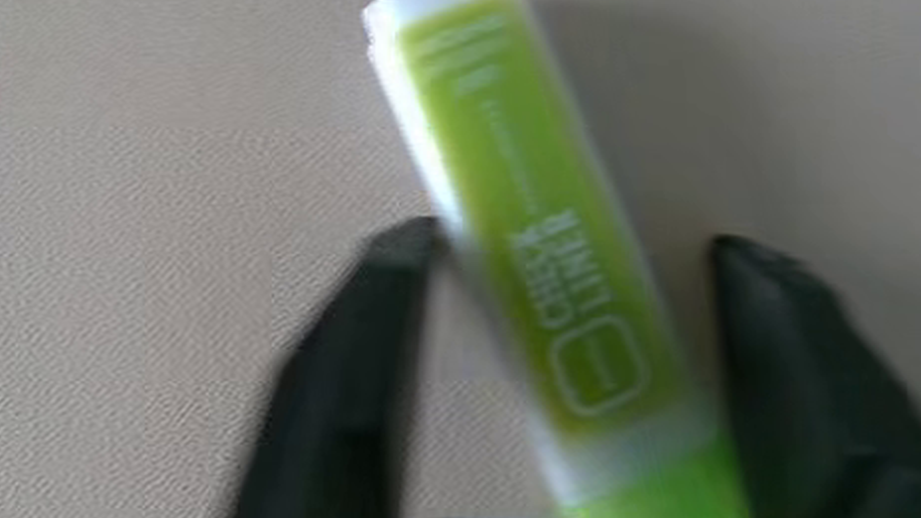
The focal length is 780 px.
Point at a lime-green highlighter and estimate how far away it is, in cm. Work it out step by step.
Pixel: (634, 445)
Endpoints: (488, 304), (635, 243)
Span in pixels = sqrt((635 - 488)^2 + (304 - 243)^2) = 159 px
True span ≈ 2.2 cm
Distance = focal length * true span / span in pixels = 780 * 2.2 / 159 = 10.8 cm
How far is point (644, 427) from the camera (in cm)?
10.4
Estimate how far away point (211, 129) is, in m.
0.132
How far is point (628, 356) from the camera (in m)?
0.105
